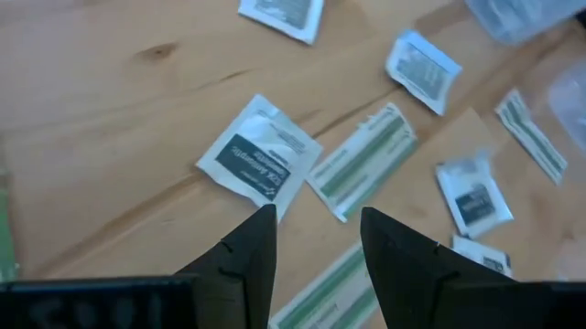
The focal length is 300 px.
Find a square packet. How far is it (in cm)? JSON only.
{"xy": [474, 199], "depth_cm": 21.2}
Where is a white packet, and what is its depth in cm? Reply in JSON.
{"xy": [259, 159], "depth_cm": 16.1}
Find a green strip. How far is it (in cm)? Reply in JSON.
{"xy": [375, 145], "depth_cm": 19.3}
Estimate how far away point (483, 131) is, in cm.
24.0
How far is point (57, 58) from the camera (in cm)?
13.8
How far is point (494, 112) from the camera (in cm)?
25.2
